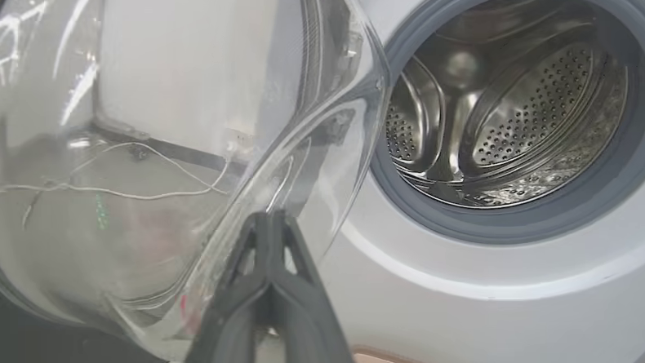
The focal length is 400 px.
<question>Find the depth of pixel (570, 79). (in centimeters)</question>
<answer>83.7</answer>
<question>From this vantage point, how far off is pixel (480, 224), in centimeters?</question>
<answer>57.3</answer>
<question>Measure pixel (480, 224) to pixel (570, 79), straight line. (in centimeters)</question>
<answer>45.7</answer>
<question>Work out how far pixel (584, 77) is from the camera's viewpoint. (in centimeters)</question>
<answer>82.9</answer>
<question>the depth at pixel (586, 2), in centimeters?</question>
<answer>45.6</answer>
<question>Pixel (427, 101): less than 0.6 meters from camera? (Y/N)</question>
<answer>N.</answer>
